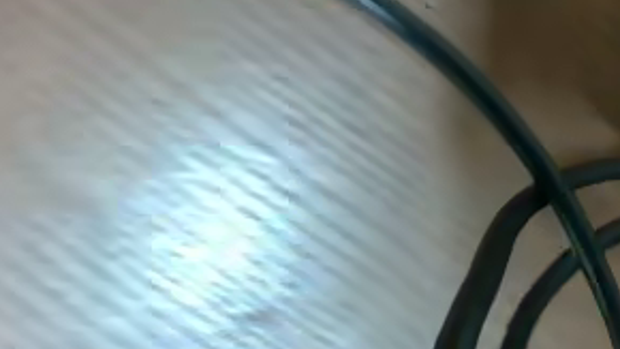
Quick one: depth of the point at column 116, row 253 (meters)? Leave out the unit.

0.165

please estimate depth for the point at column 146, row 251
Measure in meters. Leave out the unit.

0.164

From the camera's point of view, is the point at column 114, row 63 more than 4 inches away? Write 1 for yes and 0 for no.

1

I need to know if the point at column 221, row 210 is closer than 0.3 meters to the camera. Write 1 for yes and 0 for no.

1

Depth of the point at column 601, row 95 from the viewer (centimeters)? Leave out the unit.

13.6

